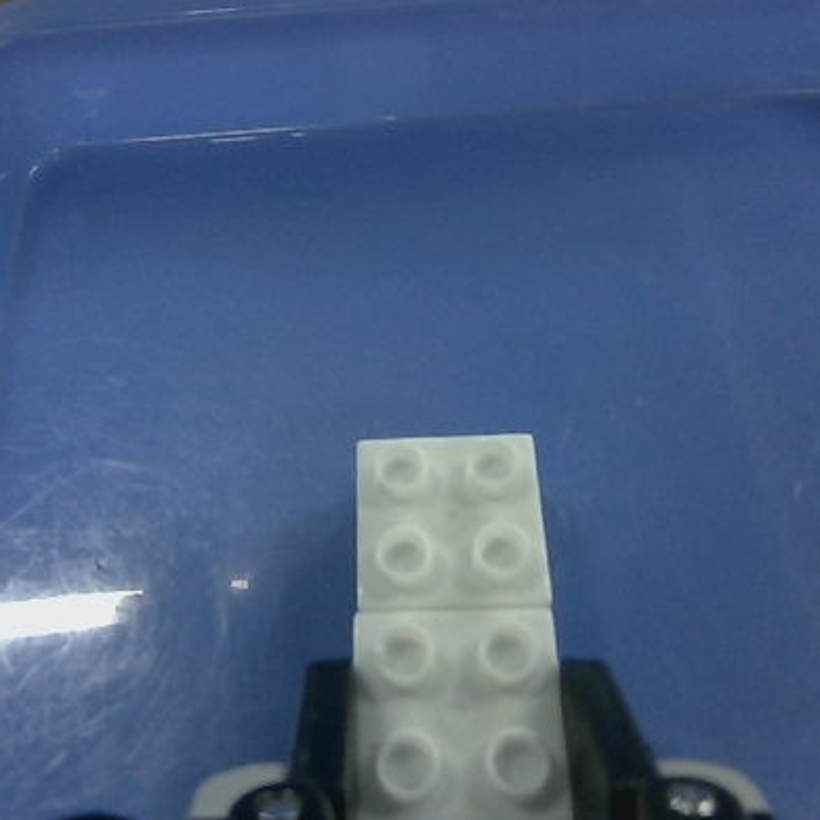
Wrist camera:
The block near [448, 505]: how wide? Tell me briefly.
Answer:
For the block near [448, 505], the width is 3.1 cm.
